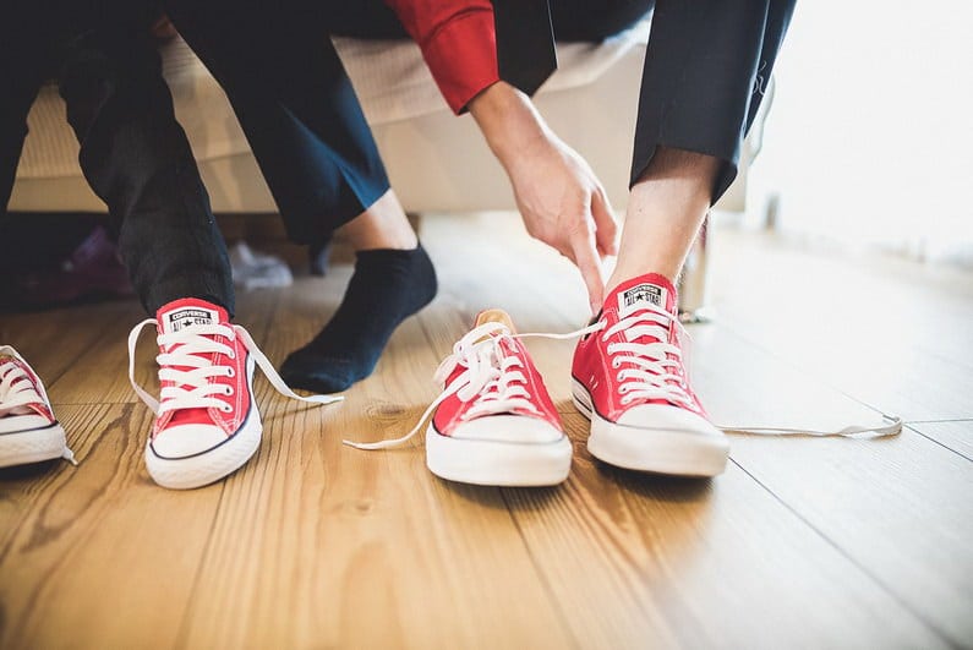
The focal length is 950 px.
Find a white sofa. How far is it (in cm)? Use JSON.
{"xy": [395, 121], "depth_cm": 107.6}
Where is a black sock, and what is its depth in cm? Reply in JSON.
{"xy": [364, 320], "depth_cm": 94.6}
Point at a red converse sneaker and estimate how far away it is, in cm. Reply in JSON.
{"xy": [492, 413], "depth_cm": 67.8}
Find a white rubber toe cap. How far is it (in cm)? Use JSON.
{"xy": [508, 430], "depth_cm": 66.0}
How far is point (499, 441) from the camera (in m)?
0.656
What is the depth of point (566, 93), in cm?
108.5
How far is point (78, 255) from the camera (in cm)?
132.9
